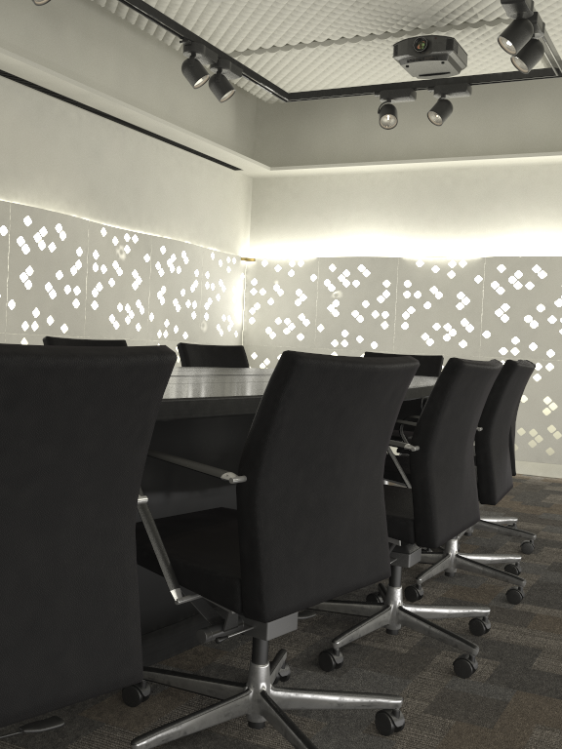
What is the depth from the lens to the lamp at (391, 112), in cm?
433.0
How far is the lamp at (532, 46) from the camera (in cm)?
336.2
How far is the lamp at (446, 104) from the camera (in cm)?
421.3
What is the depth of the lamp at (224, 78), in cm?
402.3
